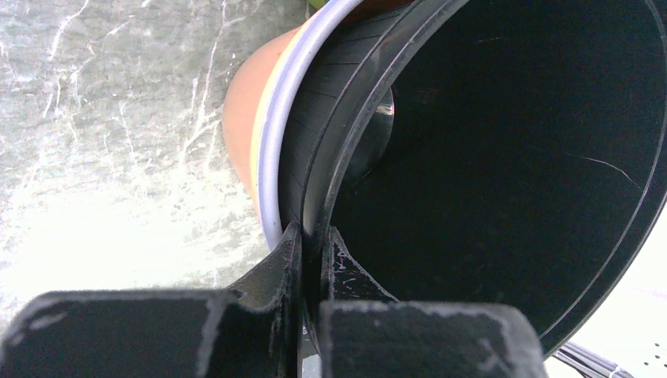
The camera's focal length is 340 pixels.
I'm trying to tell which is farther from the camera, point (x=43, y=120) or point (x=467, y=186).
Point (x=43, y=120) is more distant.
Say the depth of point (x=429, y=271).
Depth: 25.2 cm.
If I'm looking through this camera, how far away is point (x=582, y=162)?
Its depth is about 23.6 cm.
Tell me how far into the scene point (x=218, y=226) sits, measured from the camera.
43.7 cm from the camera.
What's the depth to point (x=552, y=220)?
24.8 cm.
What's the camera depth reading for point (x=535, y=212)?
Close to 25.5 cm.
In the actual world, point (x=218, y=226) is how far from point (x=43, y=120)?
About 20.8 cm, straight-line.
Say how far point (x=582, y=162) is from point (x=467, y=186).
Estimated: 8.0 cm.
